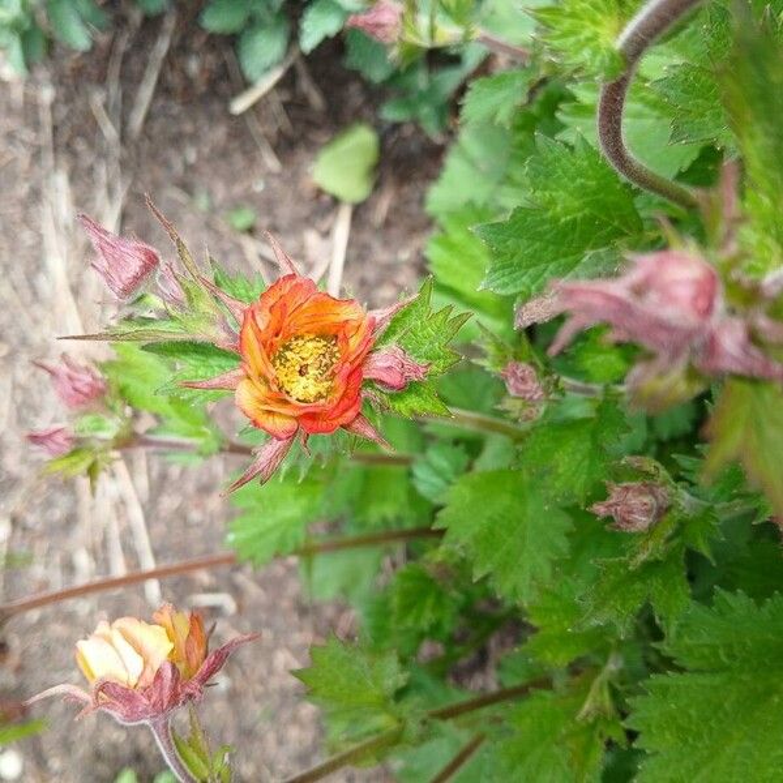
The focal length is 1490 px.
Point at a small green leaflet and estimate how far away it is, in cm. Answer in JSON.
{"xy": [560, 221], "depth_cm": 35.1}
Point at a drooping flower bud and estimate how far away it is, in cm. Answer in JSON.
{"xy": [145, 667], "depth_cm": 32.3}
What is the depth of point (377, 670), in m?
0.394
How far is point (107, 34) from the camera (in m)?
0.526
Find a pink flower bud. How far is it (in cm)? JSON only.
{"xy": [120, 259], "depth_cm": 30.8}
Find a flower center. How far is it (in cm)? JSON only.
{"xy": [307, 367], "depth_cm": 31.2}
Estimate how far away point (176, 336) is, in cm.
31.2
